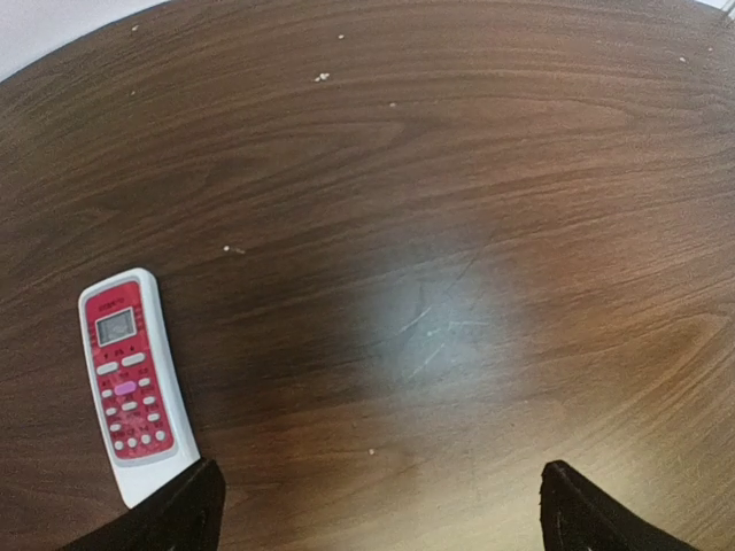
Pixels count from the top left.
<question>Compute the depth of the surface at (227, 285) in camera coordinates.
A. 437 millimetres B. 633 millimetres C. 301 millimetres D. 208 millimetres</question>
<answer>D</answer>
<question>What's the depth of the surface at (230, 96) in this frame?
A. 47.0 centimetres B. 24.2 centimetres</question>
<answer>B</answer>
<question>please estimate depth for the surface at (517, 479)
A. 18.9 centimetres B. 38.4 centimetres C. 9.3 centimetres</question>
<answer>A</answer>
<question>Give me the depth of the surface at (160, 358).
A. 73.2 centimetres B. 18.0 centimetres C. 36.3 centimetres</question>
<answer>B</answer>
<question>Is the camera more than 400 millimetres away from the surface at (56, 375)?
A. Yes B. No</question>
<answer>B</answer>
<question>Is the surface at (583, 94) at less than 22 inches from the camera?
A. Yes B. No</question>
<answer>A</answer>
